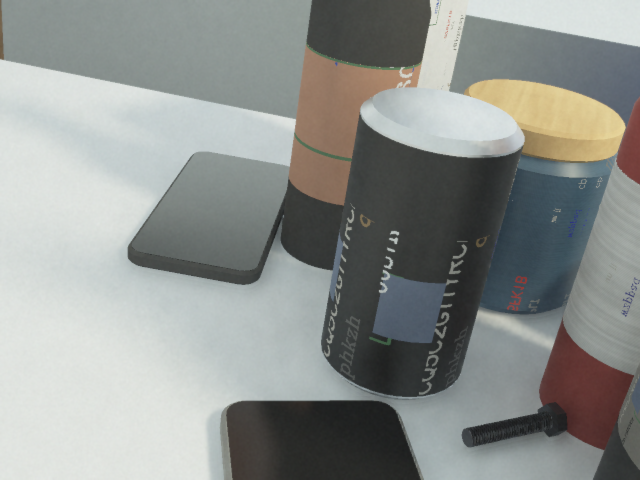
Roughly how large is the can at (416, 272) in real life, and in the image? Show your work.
Physical span ≈ 13.2 cm
Edge pixels: (395, 398), (447, 91)
Apparent span = sqrt((447 - 395)^2 + (398 - 91)^2) = 311 px
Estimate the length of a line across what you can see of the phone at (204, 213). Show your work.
Physical span ≈ 7.1 cm
Edge pixels: (156, 205), (278, 227)
Apparent span = sqrt((278 - 156)^2 + (227 - 205)^2) = 124 px
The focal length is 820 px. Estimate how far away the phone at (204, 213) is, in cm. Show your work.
Depth = focal length * physical span / apparent span = 820 * 7.1 / 124 = 47.0 cm
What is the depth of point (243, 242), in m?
0.443
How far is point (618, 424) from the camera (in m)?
0.297
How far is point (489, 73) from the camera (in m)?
3.679
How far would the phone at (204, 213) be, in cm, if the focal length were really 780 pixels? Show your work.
Depth = focal length * physical span / apparent span = 780 * 7.1 / 124 = 44.7 cm
